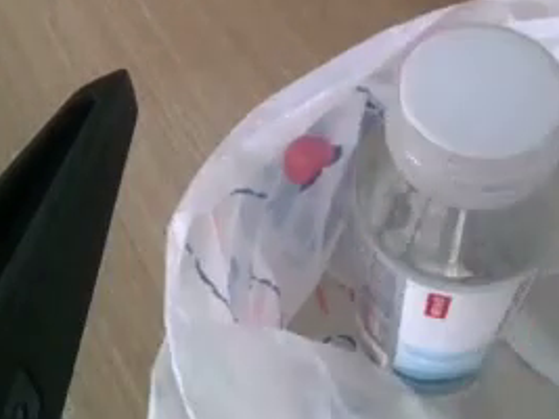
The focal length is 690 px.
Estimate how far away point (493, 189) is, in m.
0.162
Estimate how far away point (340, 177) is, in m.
0.311
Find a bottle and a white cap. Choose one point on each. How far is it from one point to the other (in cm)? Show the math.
Bottle: at (461, 191), depth ≈ 16.3 cm
White cap: at (480, 114), depth ≈ 15.9 cm
Offset in the image plane ≈ 1.9 cm
Depth offset = 16.3 - 15.9 = 0.4 cm
Distance = √(offset in the image plane² + depth offset²) = √(1.9² + 0.4²) = 1.9 cm
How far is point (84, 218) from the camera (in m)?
0.099
